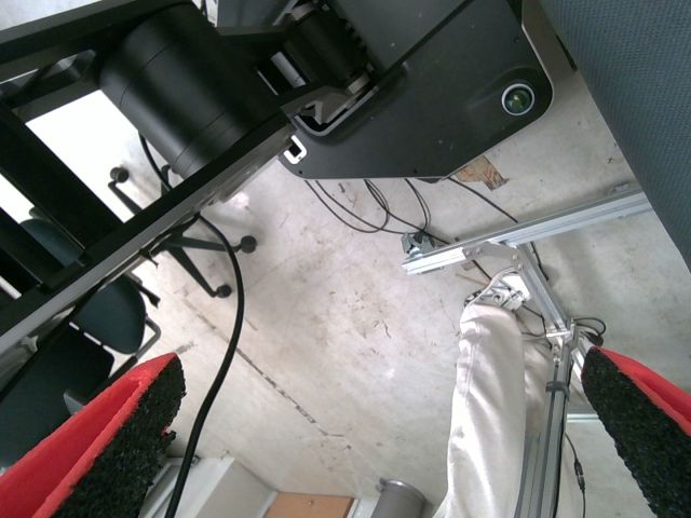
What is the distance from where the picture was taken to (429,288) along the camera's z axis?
60.10 inches

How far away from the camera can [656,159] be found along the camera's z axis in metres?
0.130

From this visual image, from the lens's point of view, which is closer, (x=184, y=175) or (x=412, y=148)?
(x=184, y=175)

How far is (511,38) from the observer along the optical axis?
0.687m

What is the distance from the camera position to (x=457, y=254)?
1187mm

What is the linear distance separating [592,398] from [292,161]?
926 mm

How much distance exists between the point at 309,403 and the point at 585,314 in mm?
1774

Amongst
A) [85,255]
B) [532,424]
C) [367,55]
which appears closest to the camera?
[85,255]

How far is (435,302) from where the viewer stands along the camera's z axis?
61.11 inches

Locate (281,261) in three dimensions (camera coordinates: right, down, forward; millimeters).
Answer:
(-290, -21, 1838)

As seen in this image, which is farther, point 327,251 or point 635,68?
point 327,251

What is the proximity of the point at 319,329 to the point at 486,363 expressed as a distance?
3.593 ft

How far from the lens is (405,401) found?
6.799 feet

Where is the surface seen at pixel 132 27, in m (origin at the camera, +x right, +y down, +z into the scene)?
(-0.184, -0.205, 0.352)

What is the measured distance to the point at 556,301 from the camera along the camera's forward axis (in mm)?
1173

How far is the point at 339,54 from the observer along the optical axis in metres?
0.730

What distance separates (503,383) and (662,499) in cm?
100.7

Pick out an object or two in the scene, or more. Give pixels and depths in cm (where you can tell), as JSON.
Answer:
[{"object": "wheeled office chair", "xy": [64, 324]}, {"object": "scuffed pale concrete floor", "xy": [357, 324], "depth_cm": 185.5}]
